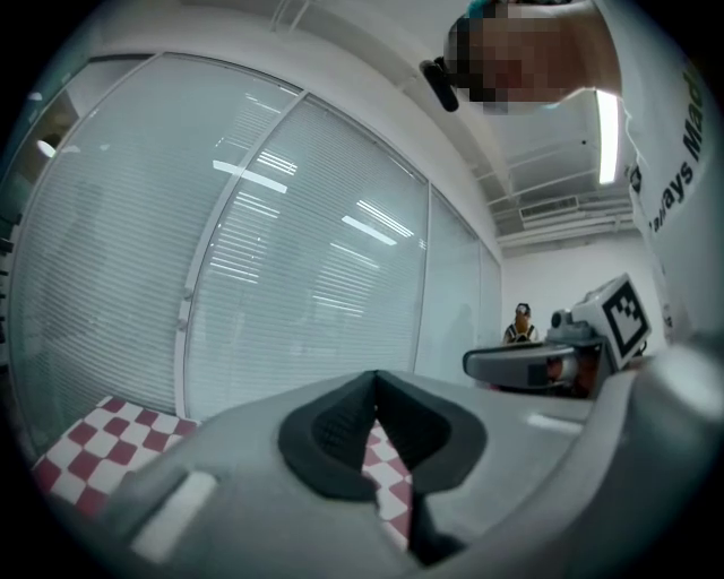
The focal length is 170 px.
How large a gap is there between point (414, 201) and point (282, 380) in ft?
4.192

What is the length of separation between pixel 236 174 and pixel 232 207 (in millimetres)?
135

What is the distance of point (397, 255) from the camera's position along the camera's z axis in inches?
37.43

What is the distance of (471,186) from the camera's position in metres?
1.885

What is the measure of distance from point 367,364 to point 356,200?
81.8cm

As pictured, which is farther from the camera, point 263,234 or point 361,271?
point 361,271

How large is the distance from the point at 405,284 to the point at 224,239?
873mm

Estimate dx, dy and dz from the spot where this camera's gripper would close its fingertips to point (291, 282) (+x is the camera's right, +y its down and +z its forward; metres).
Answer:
(-0.298, -0.075, 0.499)

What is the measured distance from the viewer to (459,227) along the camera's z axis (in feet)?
4.962

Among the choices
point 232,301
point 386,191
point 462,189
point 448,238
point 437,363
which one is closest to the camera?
point 232,301

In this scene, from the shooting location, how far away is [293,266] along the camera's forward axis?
618 millimetres

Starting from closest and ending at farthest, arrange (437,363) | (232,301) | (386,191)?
(232,301)
(386,191)
(437,363)

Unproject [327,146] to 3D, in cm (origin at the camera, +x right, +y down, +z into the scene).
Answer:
(-21.3, -74.0, 72.8)

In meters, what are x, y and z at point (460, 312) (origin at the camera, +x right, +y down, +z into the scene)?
(0.799, 0.215, 1.362)

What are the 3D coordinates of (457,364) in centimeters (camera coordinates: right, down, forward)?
(76.8, 66.4, 130.2)

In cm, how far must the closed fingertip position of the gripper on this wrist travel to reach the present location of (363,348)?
70.0

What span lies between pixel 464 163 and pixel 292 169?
2.427m

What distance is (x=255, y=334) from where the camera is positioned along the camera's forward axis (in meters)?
0.515

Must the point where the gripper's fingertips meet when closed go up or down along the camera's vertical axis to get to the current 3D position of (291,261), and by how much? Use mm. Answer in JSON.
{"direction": "up", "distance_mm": 153}

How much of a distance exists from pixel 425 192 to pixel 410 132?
23.74 inches

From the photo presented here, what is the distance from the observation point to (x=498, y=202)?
2.241 m

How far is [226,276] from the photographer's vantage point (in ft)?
1.550

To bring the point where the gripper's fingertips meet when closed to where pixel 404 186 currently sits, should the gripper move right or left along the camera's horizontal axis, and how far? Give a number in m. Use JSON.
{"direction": "right", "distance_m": 0.240}

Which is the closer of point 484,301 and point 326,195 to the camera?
point 326,195

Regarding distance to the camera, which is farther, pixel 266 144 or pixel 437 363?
pixel 437 363

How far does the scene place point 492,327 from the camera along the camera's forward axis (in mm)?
1934

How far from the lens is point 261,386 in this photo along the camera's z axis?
504mm
